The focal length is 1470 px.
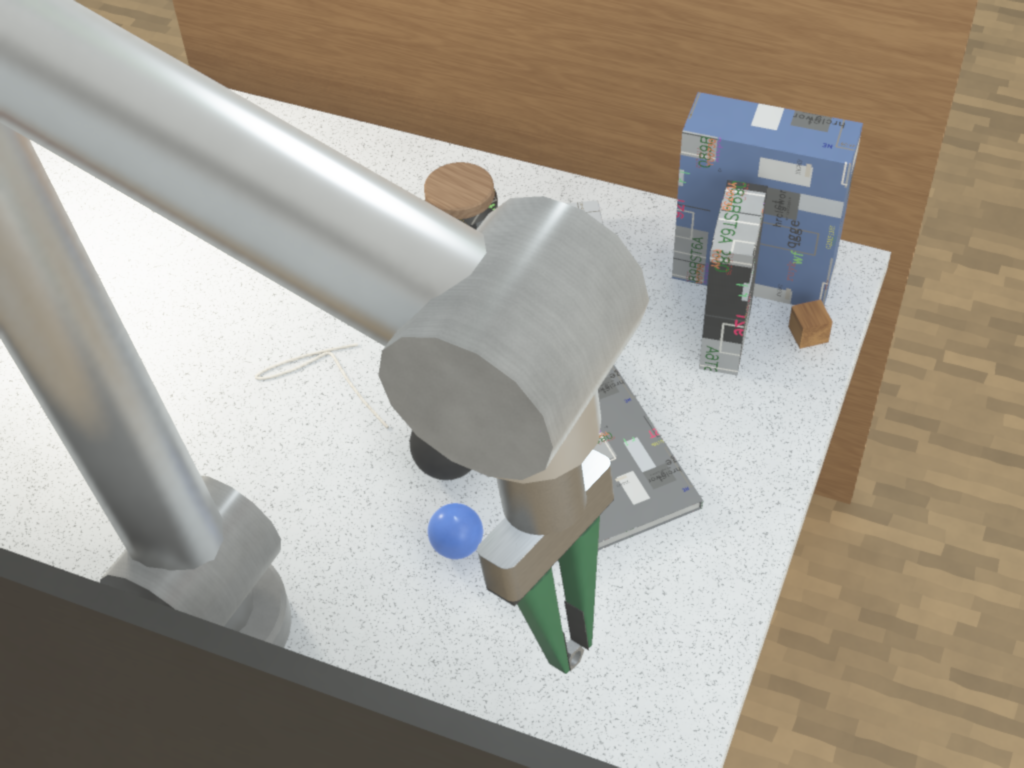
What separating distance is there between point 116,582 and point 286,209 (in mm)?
508

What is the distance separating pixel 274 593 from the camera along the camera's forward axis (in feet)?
4.029

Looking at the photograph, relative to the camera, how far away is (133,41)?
29.61 inches

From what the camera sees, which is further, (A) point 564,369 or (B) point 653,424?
(B) point 653,424

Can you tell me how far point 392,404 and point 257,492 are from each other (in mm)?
620

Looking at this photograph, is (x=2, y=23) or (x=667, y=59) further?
(x=667, y=59)

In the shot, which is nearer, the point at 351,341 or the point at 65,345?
the point at 65,345

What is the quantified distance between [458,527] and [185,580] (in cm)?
24.4

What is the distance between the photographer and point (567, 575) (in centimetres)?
90.4

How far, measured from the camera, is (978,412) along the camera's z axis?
2420mm

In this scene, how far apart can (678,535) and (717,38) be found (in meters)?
0.714

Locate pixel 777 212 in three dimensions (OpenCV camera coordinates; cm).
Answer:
(24.7, -16.0, 137.3)

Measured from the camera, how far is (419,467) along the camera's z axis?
1.314 meters

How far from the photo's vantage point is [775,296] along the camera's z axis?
145.7 cm

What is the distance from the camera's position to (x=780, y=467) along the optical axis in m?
1.335

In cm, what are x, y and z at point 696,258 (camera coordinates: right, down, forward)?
(18.2, -12.4, 145.3)

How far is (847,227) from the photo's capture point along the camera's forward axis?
188.9cm

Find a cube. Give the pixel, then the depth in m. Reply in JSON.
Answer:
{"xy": [810, 324], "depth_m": 1.402}
